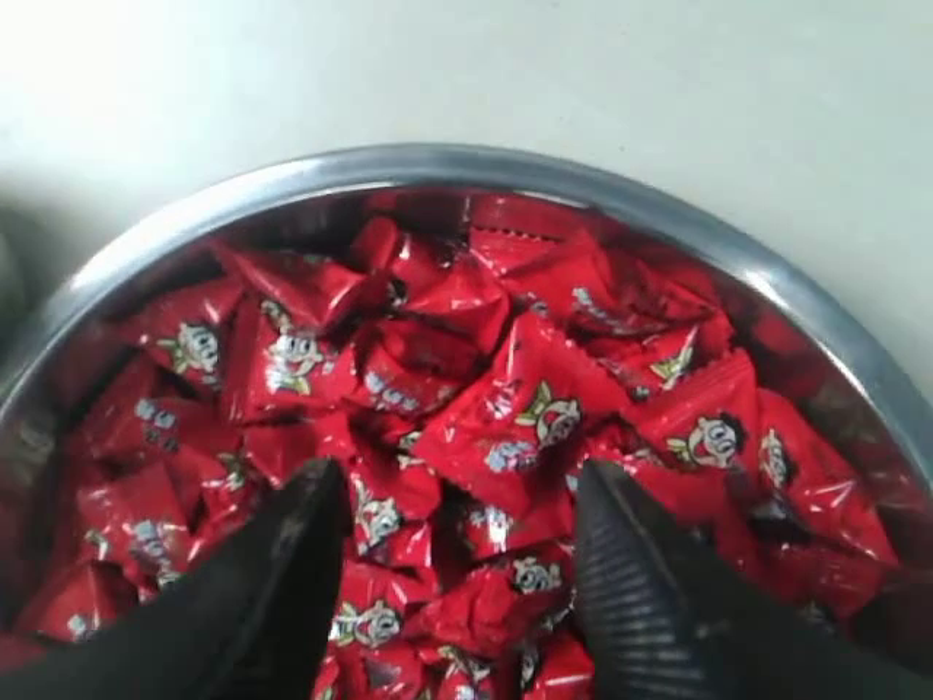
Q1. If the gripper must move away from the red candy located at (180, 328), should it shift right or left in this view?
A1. Right.

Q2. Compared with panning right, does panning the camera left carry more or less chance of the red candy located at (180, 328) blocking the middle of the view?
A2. More.

